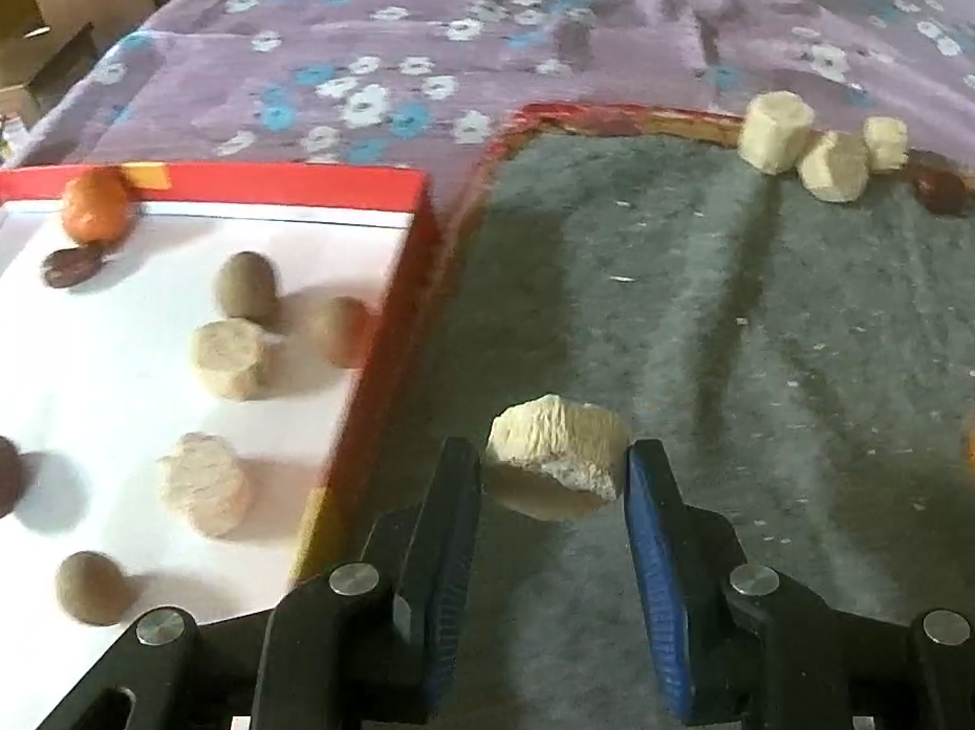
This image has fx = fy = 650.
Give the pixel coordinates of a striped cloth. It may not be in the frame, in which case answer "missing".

missing

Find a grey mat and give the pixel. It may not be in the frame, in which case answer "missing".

[766, 377]

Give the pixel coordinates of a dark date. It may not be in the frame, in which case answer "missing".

[940, 190]

